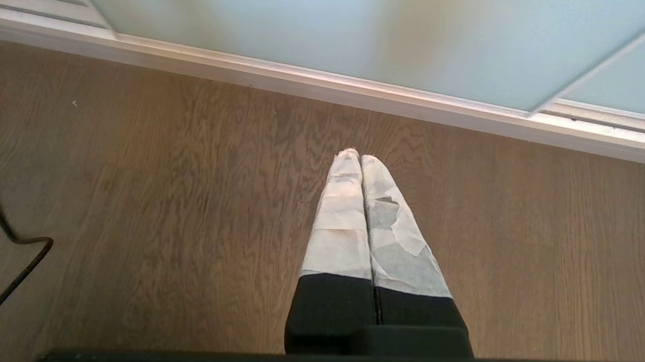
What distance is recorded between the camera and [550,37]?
476 millimetres

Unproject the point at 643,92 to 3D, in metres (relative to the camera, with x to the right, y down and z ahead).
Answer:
(0.541, -0.150, 0.557)

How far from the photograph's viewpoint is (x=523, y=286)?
69.3cm

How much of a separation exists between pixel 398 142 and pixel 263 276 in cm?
39.9

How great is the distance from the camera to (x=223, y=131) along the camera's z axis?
0.72 m

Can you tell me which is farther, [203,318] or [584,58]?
[203,318]

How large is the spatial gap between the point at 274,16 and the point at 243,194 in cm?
33.9

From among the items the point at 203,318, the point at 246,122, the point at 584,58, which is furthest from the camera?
the point at 246,122

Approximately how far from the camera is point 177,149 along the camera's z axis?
70.4cm

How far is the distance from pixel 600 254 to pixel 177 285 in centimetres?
88.5

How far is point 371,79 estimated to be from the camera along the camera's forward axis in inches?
25.99

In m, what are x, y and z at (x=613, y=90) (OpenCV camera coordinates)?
(0.496, -0.155, 0.563)

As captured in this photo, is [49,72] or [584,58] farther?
[49,72]

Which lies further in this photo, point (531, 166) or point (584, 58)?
point (531, 166)

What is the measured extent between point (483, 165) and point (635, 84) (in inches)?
11.16

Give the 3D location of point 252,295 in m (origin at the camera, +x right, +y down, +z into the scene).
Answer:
(-0.133, 0.218, 0.644)

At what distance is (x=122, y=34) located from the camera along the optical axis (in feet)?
2.21

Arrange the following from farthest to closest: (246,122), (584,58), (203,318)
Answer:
(246,122), (203,318), (584,58)

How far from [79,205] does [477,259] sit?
2.656ft

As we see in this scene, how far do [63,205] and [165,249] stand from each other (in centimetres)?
22.3

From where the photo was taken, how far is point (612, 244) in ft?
2.39

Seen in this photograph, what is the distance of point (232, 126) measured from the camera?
28.45 inches

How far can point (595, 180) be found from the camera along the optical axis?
758 millimetres
